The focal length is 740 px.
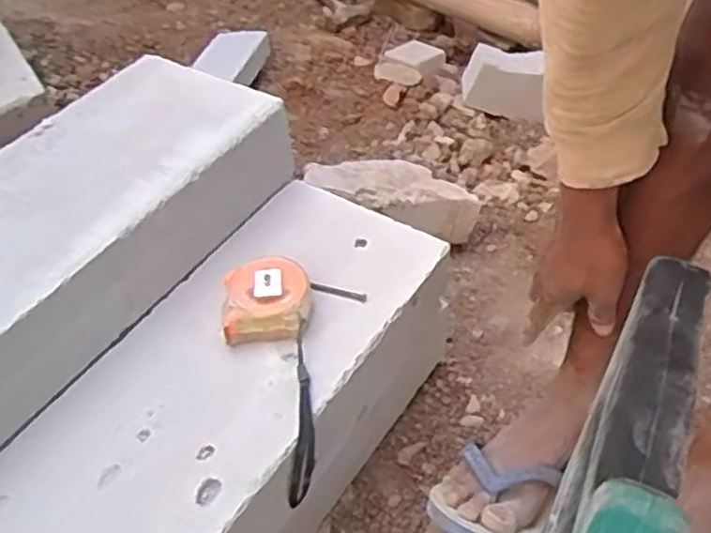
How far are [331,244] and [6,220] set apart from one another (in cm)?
30.3

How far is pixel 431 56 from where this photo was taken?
1.530m

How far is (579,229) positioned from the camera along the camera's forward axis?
1.840 feet

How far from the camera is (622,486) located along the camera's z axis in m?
0.170

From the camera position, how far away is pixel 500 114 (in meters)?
1.408

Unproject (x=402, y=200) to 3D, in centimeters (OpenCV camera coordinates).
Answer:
(6.6, -9.2, 102.9)

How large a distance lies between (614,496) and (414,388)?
2.251 ft

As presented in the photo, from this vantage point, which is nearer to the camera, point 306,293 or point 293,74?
point 306,293

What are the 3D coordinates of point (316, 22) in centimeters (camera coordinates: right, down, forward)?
(-8.8, -55.1, 166.0)

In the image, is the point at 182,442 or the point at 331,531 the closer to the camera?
the point at 182,442

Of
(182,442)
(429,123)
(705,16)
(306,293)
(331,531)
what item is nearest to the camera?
(705,16)

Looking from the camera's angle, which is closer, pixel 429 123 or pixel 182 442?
pixel 182 442

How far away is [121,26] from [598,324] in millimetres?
1435

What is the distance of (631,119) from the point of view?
1.550 ft

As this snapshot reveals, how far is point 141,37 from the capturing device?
164.8cm

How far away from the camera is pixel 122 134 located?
735 mm

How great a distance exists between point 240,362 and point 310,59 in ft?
3.413

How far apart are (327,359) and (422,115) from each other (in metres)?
0.863

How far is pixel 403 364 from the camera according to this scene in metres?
0.767

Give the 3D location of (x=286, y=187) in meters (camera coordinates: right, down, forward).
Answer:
(-0.076, -0.087, 0.807)

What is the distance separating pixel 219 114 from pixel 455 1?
1.035m

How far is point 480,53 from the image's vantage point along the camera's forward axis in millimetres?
1387

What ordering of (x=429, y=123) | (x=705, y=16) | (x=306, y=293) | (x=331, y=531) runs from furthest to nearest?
(x=429, y=123)
(x=331, y=531)
(x=306, y=293)
(x=705, y=16)
